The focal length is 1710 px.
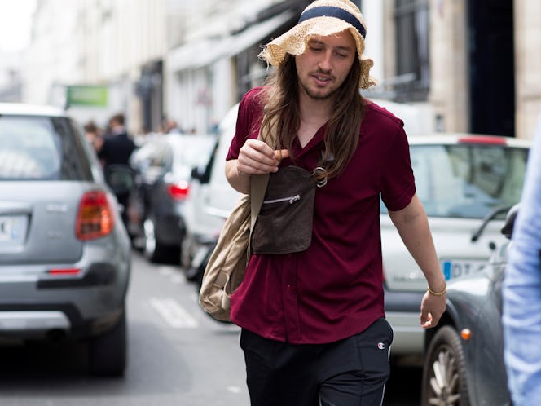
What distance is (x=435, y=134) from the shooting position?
33.9 ft

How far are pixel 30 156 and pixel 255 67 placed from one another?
136 ft

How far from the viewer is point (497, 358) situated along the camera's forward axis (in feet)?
20.9

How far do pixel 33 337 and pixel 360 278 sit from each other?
4.63m

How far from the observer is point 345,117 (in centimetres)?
485

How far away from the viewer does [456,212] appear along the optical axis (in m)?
9.53

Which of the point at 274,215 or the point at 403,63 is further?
the point at 403,63

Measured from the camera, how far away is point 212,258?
524 centimetres

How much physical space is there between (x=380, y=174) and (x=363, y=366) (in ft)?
1.82

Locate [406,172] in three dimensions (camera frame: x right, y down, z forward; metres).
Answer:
(0.40, -0.09, 4.99)

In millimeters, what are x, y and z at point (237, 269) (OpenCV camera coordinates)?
(-98, 198, 5111)

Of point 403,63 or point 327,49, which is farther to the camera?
point 403,63

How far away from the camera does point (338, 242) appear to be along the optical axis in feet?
16.0

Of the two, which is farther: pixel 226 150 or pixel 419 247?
pixel 226 150

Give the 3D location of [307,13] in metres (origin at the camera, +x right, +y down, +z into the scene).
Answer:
(0.11, -0.54, 4.93)

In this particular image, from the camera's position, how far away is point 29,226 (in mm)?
9213

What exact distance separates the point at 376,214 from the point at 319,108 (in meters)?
0.35

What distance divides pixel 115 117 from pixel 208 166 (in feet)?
36.5

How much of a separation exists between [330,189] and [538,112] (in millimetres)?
18877

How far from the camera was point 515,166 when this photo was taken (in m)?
10.2

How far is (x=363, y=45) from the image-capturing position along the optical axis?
4860mm

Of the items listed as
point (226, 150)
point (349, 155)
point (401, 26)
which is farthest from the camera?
point (401, 26)

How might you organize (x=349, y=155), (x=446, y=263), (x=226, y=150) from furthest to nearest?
(x=226, y=150) > (x=446, y=263) > (x=349, y=155)
